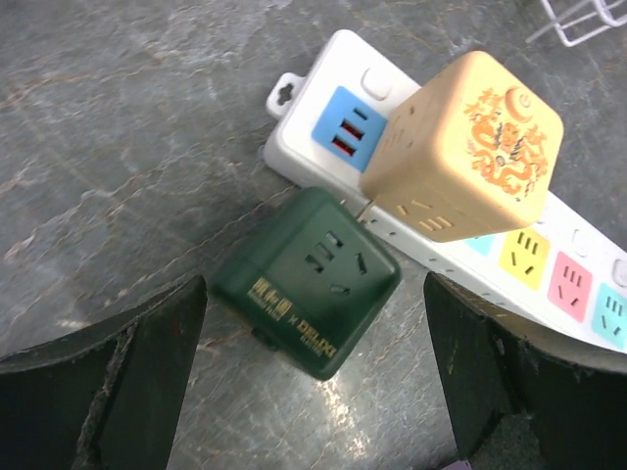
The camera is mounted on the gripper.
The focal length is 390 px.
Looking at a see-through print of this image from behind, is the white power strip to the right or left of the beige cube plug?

right

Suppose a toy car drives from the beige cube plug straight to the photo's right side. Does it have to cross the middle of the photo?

no

